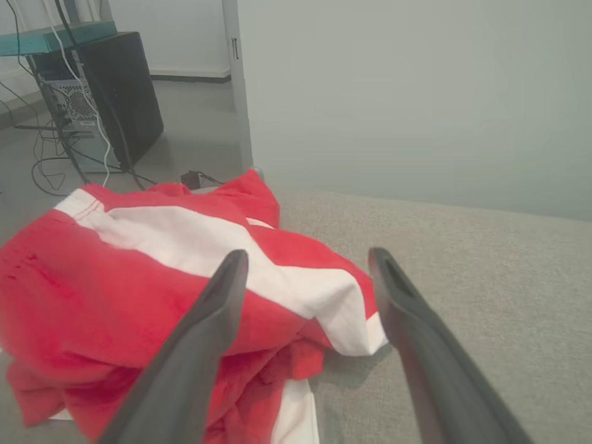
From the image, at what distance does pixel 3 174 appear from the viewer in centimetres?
141.4

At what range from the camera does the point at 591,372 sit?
0.171m

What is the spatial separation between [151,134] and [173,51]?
5.408 ft

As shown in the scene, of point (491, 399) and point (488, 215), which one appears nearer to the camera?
point (491, 399)

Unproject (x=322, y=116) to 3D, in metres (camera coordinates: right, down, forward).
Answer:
(0.055, -0.217, 0.629)

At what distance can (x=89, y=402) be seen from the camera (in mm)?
132

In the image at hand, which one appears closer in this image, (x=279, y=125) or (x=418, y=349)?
(x=418, y=349)

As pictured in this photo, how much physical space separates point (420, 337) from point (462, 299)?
19.2 cm

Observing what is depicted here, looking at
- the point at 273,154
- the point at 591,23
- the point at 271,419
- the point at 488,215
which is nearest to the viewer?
the point at 271,419

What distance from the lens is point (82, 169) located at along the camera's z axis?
129.6 cm

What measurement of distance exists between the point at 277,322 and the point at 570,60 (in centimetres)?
64.4

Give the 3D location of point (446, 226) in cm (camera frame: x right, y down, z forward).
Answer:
(16.0, 0.5, 31.5)

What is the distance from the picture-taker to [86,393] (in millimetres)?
135

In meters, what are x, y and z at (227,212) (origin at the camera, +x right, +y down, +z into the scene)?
(-0.039, -0.005, 0.174)

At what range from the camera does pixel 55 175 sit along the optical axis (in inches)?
53.17

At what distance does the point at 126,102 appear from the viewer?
1.316 meters

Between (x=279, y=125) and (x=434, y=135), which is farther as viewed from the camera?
(x=279, y=125)

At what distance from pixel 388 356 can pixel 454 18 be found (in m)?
0.544

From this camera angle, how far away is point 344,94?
0.592 m

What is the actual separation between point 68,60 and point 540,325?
139.2 centimetres

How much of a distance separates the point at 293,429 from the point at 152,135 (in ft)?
5.523

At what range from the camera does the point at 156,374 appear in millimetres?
61

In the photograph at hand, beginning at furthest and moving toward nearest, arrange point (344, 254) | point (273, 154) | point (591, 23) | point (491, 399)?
point (273, 154) > point (591, 23) > point (344, 254) > point (491, 399)
